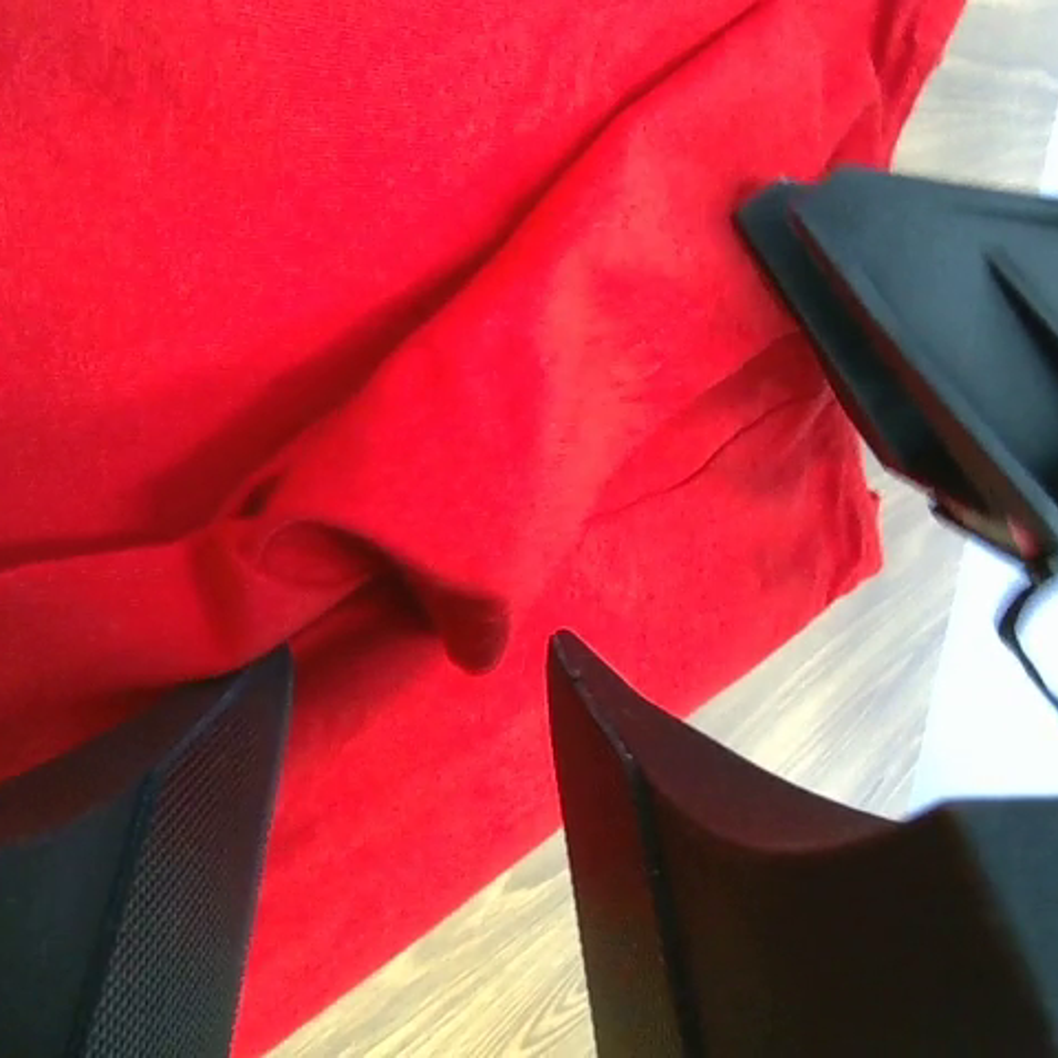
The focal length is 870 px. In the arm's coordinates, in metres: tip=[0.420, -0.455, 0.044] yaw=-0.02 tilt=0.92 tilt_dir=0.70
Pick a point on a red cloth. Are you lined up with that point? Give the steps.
Red cloth: at (186, 336)
Spot straight below the gripper: (375, 631)
Error right in the image: about -0.029 m
Error up in the image: about 0.053 m
Image right, in the arm's axes = (cos(yaw), sin(yaw)) = (cos(-0.02), sin(-0.02)) = (1.000, -0.020)
Image up, in the arm's axes = (-sin(yaw), cos(yaw)) = (0.020, 1.000)
Move = error right * image right + error up * image up = -0.029 * (1.000, -0.020) + 0.053 * (0.020, 1.000) = (-0.028, 0.054) m
Goal = tip + move = (0.420, -0.455) + (-0.028, 0.054) = (0.392, -0.401) m
Distance to move = sqrt((-0.028)^2 + 0.054^2) = 0.061 m
Lined up (within 0.02 m)? 0.061 >= 0.02, so no
